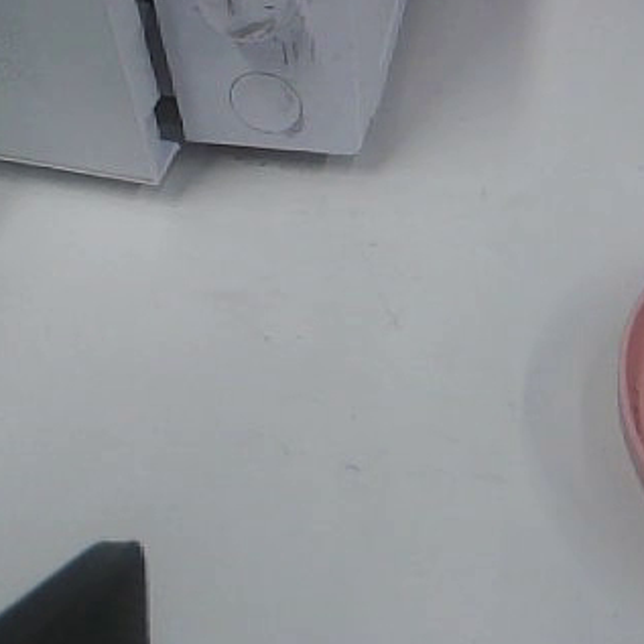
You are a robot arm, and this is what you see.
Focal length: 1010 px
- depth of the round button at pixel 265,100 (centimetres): 50.1
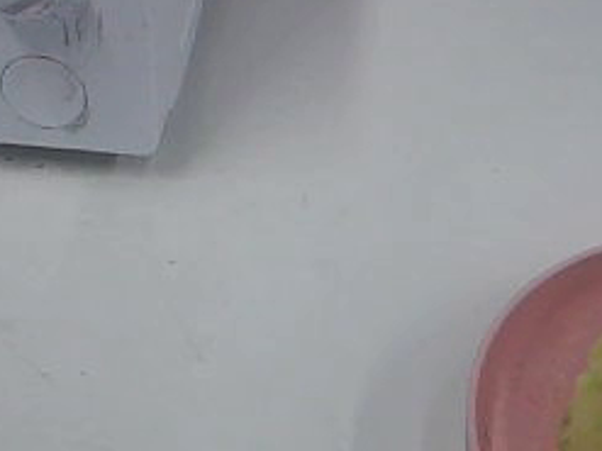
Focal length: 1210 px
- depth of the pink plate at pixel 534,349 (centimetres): 45.3
